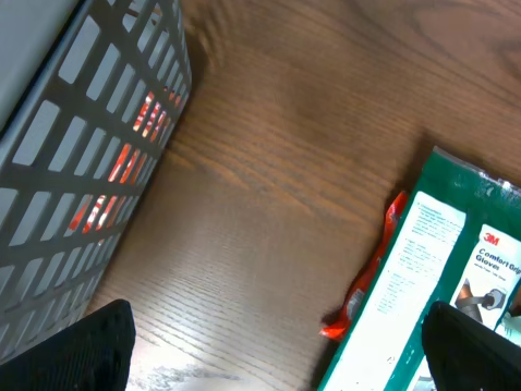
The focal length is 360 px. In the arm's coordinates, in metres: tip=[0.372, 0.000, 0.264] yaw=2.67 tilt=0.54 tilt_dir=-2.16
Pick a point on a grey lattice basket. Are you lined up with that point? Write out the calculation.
Grey lattice basket: at (29, 202)
Spot straight below the gripper: (256, 249)
Gap right in the picture ≈ -0.100 m
Gap up in the picture ≈ 0.034 m
Picture right, in the arm's axes = (cos(yaw), sin(yaw)) = (cos(2.67), sin(2.67)) = (-0.891, 0.454)
Picture up, in the arm's axes = (-sin(yaw), cos(yaw)) = (-0.454, -0.891)
Move = gap right × picture right + gap up × picture up = -0.100 × (-0.891, 0.454) + 0.034 × (-0.454, -0.891) = (0.074, -0.076) m
Goal = tip + move = (0.372, 0.000) + (0.074, -0.076) = (0.446, -0.076) m
Distance to move = √(0.074² + (-0.076)²) = 0.106 m
Lined up (within 0.02 m)? 0.106 ≥ 0.02, so no
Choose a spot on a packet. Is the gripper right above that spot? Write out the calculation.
Packet: at (475, 227)
Spot straight below the gripper: (256, 249)
Gap right in the picture ≈ 0.204 m
Gap up in the picture ≈ 0.024 m
Picture right, in the arm's axes = (cos(yaw), sin(yaw)) = (cos(2.67), sin(2.67)) = (-0.891, 0.454)
Picture up, in the arm's axes = (-sin(yaw), cos(yaw)) = (-0.454, -0.891)
Move = gap right × picture right + gap up × picture up = 0.204 × (-0.891, 0.454) + 0.024 × (-0.454, -0.891) = (-0.193, 0.071) m
Goal = tip + move = (0.372, 0.000) + (-0.193, 0.071) = (0.179, 0.071) m
Distance to move = √((-0.193)² + 0.071²) = 0.206 m
Lined up (within 0.02 m)? 0.206 ≥ 0.02, so no
